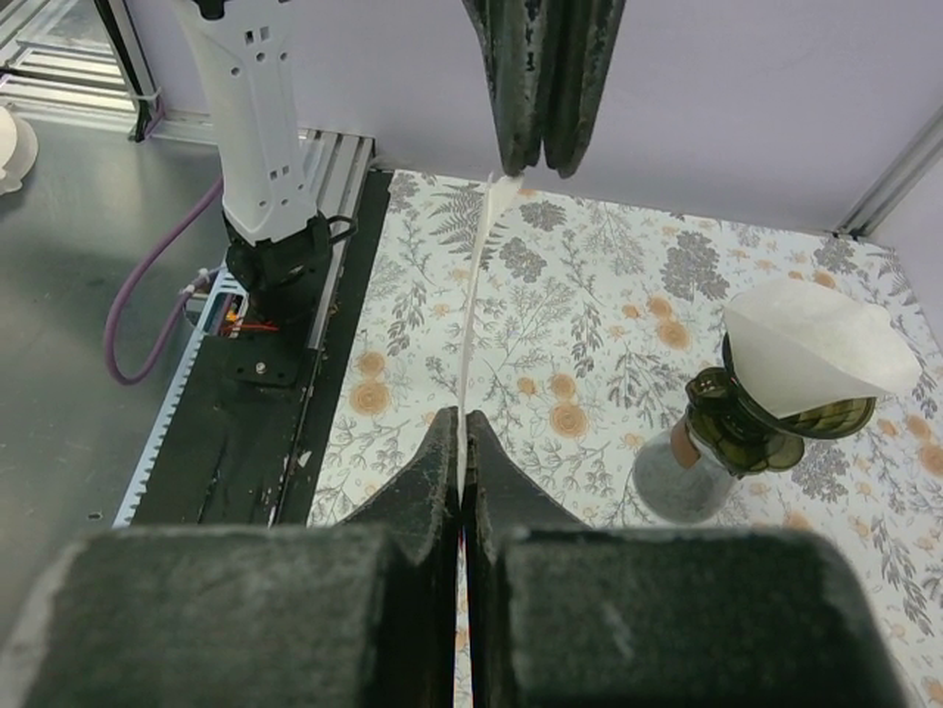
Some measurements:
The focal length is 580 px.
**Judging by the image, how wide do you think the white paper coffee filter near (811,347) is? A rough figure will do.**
4 inches.

